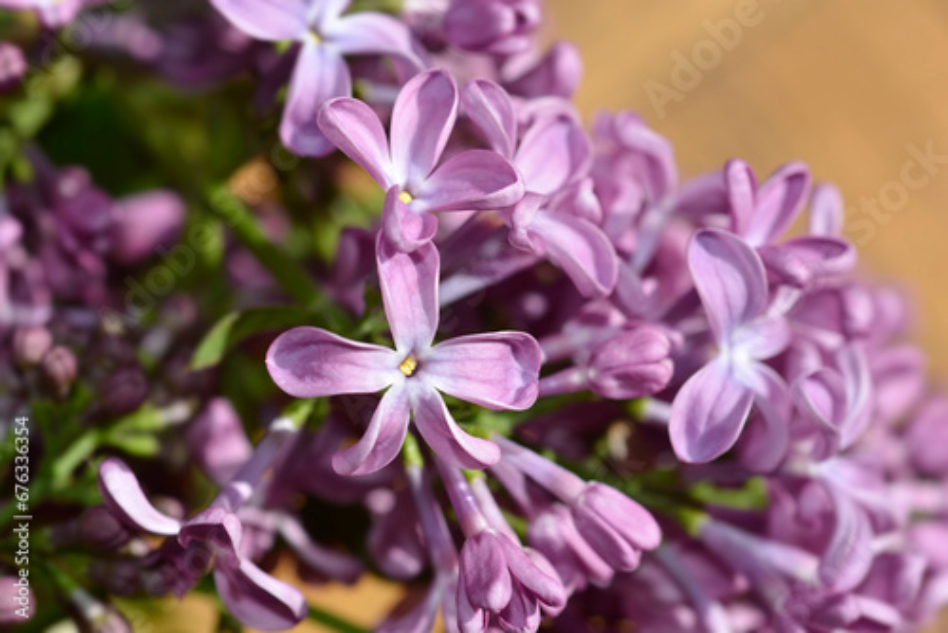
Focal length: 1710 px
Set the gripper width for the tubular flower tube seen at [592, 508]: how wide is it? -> Approx. 0.004 m
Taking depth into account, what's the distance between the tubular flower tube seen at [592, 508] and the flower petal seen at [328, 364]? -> Approx. 0.022 m
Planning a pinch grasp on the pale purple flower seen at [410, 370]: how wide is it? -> Approx. 0.018 m
